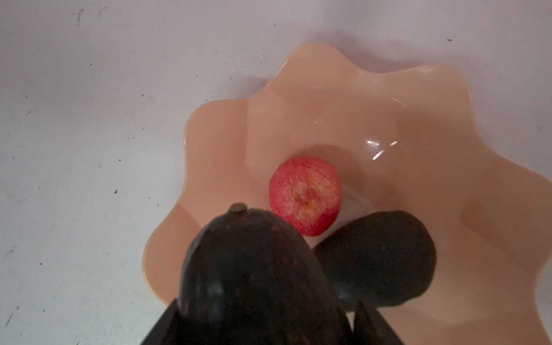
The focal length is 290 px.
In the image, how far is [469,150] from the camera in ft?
0.668

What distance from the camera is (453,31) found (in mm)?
273

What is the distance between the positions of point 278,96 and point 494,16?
22.7 cm

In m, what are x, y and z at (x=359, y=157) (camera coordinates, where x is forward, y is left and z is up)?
(0.245, -0.069, 0.012)

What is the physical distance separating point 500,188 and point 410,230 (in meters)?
0.065

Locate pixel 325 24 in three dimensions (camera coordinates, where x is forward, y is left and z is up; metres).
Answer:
(0.285, -0.050, 0.141)

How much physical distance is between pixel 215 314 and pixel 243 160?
16.7 centimetres

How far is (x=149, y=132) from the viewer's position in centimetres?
27.9

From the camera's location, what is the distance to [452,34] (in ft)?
0.893

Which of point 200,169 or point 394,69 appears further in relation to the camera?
point 394,69

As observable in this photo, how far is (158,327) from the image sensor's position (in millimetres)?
82

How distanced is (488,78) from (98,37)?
393 mm

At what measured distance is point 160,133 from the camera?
0.277m

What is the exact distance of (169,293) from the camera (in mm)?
196

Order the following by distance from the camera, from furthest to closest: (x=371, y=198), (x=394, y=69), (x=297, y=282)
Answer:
(x=394, y=69), (x=371, y=198), (x=297, y=282)

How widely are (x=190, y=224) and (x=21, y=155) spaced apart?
21.2 centimetres

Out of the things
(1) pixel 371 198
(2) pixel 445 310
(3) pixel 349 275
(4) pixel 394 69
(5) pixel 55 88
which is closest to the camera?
(3) pixel 349 275

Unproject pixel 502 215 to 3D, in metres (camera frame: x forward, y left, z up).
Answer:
(0.195, -0.146, -0.025)

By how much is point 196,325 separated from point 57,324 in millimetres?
255

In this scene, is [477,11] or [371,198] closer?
[371,198]

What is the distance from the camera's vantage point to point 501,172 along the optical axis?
0.635ft

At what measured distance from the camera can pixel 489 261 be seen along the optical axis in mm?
199

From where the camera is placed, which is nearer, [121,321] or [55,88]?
[121,321]
